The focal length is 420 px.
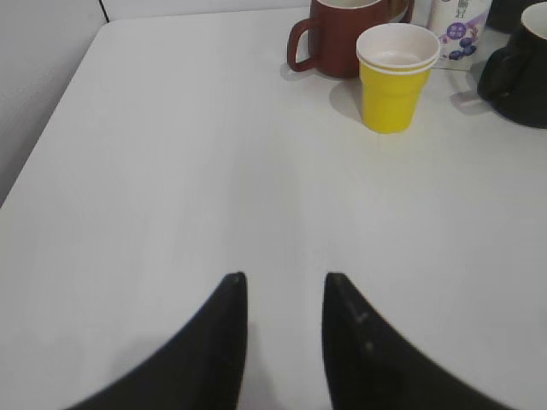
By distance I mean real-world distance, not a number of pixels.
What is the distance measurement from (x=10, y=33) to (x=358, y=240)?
1.455 ft

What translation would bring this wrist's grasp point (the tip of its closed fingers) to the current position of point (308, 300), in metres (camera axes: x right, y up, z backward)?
(0.024, -0.048, -0.186)

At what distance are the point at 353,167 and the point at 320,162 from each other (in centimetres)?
3.1

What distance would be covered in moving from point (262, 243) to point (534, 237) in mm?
210

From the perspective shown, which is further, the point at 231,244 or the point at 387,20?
the point at 387,20

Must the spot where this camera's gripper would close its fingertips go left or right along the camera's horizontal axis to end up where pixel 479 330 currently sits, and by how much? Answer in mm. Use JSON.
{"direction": "right", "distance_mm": 135}

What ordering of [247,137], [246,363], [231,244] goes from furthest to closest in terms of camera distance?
1. [247,137]
2. [231,244]
3. [246,363]

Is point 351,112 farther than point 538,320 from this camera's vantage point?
Yes

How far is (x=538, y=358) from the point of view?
268 mm

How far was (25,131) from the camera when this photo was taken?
50.9 cm

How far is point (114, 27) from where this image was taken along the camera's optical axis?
0.61m

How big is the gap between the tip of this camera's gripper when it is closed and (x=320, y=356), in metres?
0.18

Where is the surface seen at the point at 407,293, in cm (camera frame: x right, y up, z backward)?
(9.6, -7.4, -30.4)

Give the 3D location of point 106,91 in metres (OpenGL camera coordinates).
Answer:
(-0.200, 0.119, -0.506)

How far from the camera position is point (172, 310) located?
1.019ft

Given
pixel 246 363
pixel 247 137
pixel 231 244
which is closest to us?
pixel 246 363

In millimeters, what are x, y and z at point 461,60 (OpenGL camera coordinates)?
(207, 144, -467)

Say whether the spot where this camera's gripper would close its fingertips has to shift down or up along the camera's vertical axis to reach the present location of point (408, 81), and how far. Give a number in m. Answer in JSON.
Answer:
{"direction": "up", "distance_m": 0.127}

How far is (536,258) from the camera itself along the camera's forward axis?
1.032 feet

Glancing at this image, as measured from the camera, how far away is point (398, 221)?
1.137 ft

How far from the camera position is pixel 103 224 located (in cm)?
37.0

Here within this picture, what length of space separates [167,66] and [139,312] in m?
0.33

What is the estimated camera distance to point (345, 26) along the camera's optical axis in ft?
1.44

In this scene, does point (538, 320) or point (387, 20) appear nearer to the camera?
point (538, 320)

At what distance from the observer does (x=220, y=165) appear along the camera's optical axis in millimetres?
407

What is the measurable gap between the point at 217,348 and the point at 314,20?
1.417ft

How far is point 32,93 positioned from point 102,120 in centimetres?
11.8
